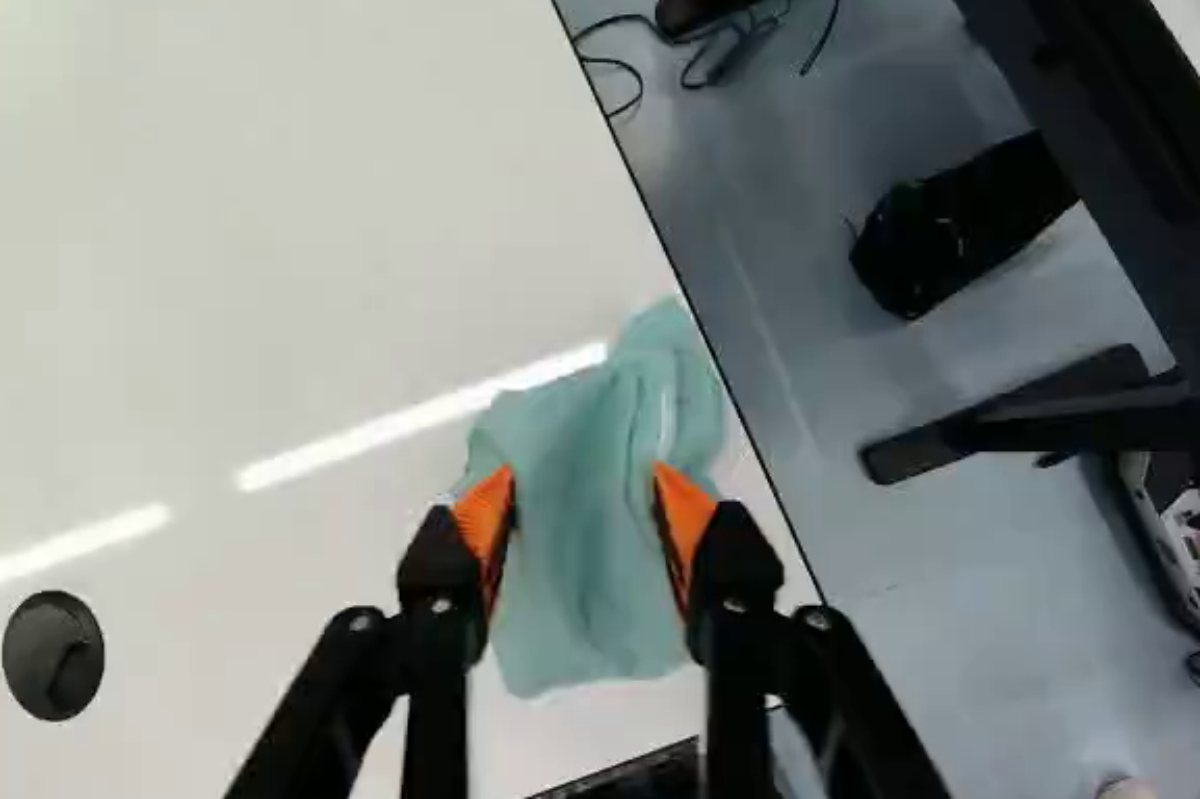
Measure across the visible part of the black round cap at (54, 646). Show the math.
Actual size ≈ 8.9 cm
Endpoints: (54, 591), (54, 720)
Size in pixels = 720 - 591 = 129 px
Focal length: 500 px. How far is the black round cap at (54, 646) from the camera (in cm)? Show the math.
Depth = focal length · actual size / size in pixels = 500 · 8.9 / 129 = 34.5 cm
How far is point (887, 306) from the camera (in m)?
1.06
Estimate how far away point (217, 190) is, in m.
0.36
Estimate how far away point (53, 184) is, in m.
0.38
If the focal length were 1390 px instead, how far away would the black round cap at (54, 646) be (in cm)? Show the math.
Depth = focal length · actual size / size in pixels = 1390 · 8.9 / 129 = 95.9 cm
